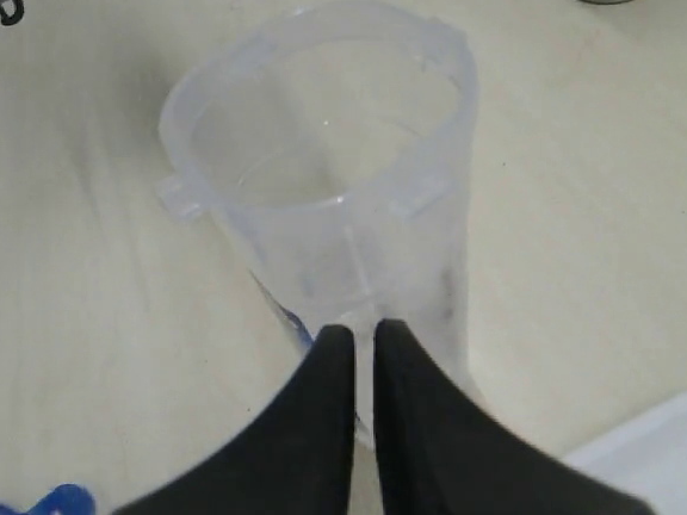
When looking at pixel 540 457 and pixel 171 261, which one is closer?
pixel 540 457

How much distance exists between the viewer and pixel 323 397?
0.281 ft

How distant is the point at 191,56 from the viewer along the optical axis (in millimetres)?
485

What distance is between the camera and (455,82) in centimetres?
40.1

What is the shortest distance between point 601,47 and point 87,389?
381 mm

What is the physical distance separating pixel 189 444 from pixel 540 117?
0.276 metres

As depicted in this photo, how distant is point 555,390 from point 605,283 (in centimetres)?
6.3

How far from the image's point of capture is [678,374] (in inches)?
10.18

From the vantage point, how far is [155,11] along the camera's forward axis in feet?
1.788

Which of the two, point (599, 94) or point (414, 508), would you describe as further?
point (599, 94)

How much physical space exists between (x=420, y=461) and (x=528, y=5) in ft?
1.473

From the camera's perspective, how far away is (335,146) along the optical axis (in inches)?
15.19

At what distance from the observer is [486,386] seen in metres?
0.271

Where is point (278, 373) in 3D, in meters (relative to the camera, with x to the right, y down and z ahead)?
(-0.032, 0.057, 0.294)

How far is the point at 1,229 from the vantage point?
39.7 cm

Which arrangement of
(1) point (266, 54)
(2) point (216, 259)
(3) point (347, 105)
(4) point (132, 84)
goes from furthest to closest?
(4) point (132, 84)
(3) point (347, 105)
(2) point (216, 259)
(1) point (266, 54)

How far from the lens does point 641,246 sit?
0.299m

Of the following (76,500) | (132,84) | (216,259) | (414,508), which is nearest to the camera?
(414,508)

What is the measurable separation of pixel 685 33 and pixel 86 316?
417mm

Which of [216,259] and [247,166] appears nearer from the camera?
[247,166]

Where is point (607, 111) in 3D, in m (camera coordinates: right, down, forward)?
(0.161, -0.089, 0.358)

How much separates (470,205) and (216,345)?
0.524 feet

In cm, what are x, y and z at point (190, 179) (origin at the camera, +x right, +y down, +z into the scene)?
(-3.8, -1.9, 14.3)
